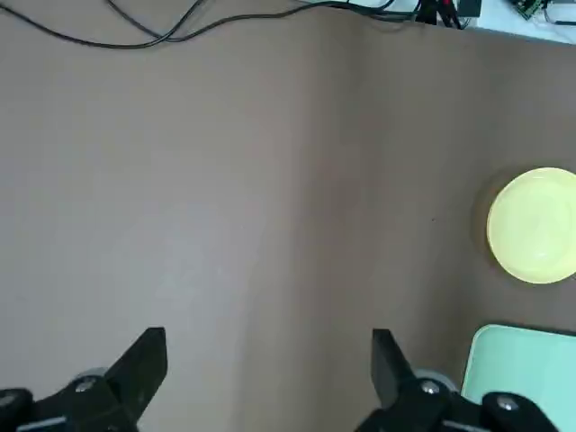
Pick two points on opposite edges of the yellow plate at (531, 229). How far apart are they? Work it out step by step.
Physical size ≈ 18.0 cm
Opposite edges: (531, 170), (531, 282)
Size in pixels = 282 - 170 = 112 px
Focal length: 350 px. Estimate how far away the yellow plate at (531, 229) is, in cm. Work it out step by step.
Distance = focal length * physical size / size in pixels = 350 * 18.0 / 112 = 56.2 cm
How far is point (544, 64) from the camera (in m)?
0.552
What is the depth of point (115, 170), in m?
0.532
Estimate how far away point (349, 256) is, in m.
0.559
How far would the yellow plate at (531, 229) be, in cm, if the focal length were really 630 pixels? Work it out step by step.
Distance = focal length * physical size / size in pixels = 630 * 18.0 / 112 = 101.2 cm
